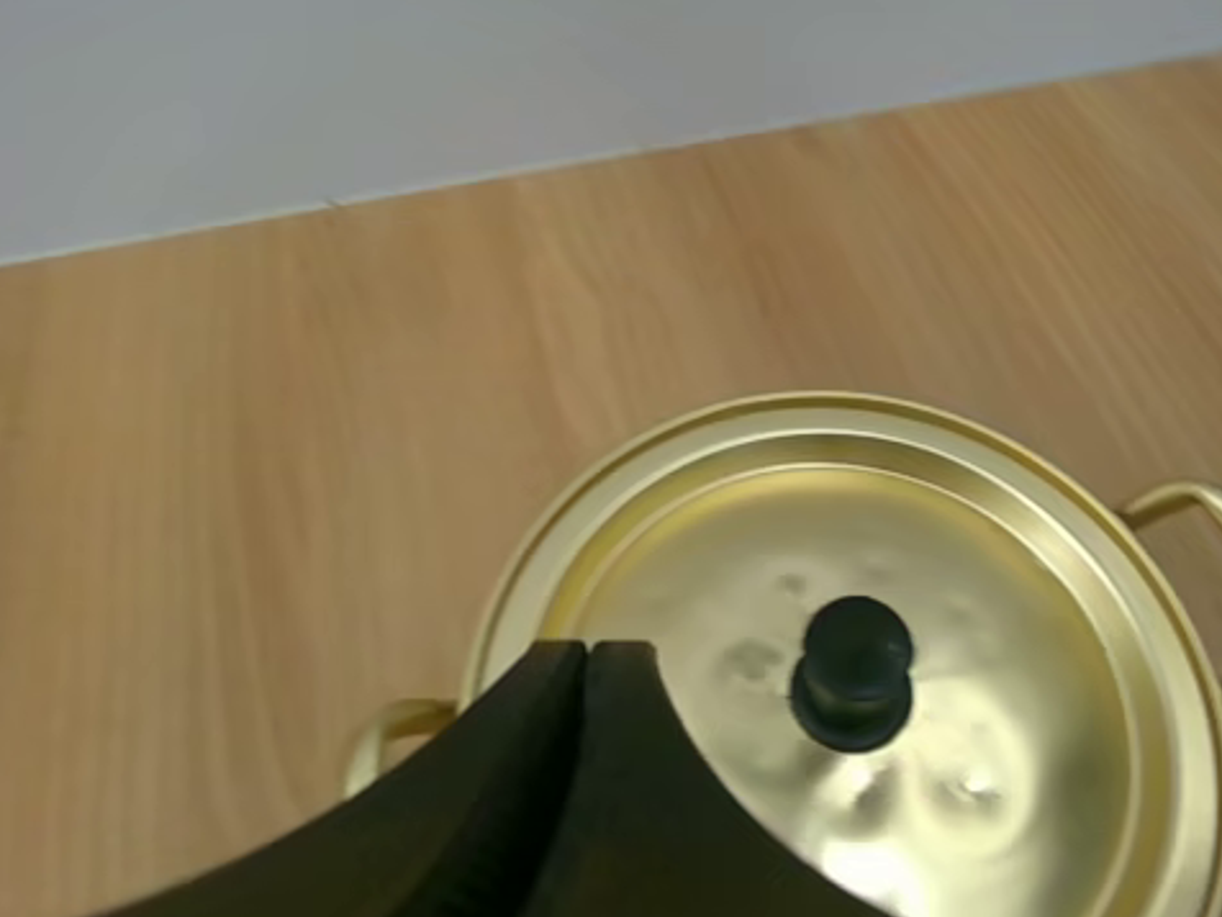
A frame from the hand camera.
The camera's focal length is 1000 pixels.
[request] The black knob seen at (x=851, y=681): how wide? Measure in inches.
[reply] Roughly 0.9 in.
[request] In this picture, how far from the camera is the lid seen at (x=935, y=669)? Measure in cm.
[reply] Close to 22.7 cm.
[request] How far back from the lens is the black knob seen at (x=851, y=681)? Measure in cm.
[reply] Maybe 20.0 cm.
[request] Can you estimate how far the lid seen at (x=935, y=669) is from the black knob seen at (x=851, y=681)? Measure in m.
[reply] Estimated: 0.036 m.
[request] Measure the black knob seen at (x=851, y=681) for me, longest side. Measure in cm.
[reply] Around 3.4 cm, longest side.
